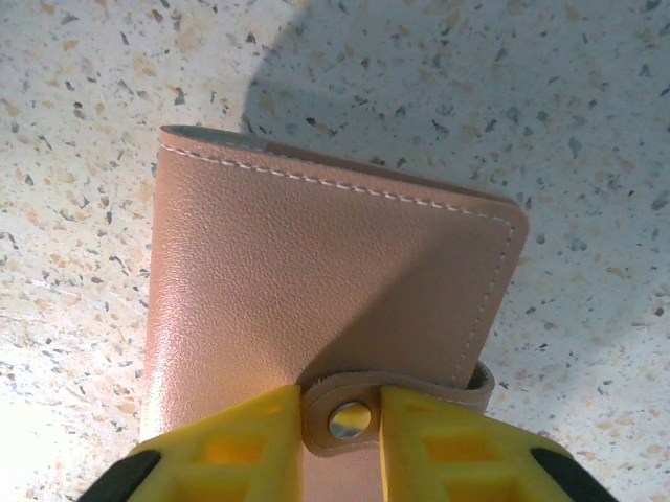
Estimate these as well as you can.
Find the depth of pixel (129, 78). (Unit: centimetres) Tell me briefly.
In camera coordinates, pixel (129, 78) has a depth of 8.9 cm.
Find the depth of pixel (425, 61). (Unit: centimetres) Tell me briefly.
In camera coordinates, pixel (425, 61) has a depth of 8.3 cm.
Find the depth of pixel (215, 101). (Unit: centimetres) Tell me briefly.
In camera coordinates, pixel (215, 101) has a depth of 8.9 cm.
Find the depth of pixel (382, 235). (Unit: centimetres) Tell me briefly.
In camera coordinates, pixel (382, 235) has a depth of 7.7 cm.
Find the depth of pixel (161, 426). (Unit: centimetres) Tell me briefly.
In camera coordinates, pixel (161, 426) has a depth of 9.6 cm.
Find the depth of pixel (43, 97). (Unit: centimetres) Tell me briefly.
In camera coordinates, pixel (43, 97) has a depth of 9.2 cm.
